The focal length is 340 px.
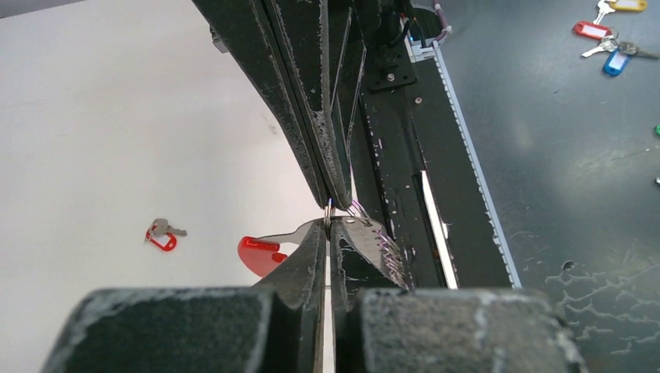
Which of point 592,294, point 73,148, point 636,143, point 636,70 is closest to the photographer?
point 592,294

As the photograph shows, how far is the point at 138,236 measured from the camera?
1.497 feet

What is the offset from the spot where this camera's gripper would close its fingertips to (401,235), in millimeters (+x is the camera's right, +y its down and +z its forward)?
(87, 41, 262)

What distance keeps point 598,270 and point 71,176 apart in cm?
71.5

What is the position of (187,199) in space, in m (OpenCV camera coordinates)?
(-0.202, 0.016, 0.468)

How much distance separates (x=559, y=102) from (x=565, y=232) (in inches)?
7.17

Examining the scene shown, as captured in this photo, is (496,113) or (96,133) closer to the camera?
(496,113)

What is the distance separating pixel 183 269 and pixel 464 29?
53.5 centimetres

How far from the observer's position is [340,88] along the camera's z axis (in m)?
0.148

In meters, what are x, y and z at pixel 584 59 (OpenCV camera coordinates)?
(0.355, -0.181, 0.466)

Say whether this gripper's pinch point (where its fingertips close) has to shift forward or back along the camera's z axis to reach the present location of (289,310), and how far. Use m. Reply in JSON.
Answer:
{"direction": "back", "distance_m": 0.107}

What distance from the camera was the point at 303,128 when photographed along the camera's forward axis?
0.388ft

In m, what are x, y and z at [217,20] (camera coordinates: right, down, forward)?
(-0.035, -0.051, 0.102)

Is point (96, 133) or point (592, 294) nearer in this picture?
point (592, 294)

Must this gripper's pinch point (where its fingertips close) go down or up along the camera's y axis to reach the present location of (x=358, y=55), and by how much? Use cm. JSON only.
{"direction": "up", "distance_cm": 7.8}

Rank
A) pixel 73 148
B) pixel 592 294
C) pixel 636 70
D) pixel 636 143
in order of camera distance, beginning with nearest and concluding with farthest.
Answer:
pixel 592 294 < pixel 636 143 < pixel 636 70 < pixel 73 148

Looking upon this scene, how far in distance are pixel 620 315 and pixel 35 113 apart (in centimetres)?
87.1

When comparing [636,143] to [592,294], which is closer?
[592,294]

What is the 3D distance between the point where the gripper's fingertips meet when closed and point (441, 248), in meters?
0.289

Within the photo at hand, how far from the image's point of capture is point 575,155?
420 millimetres

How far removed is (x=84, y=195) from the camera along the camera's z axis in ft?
1.607

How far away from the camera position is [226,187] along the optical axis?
467 millimetres

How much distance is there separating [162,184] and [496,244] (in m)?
0.454

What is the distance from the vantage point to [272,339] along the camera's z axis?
37 millimetres

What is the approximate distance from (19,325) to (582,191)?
0.733 metres

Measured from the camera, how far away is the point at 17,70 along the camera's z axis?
0.596m

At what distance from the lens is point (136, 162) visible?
1.638ft
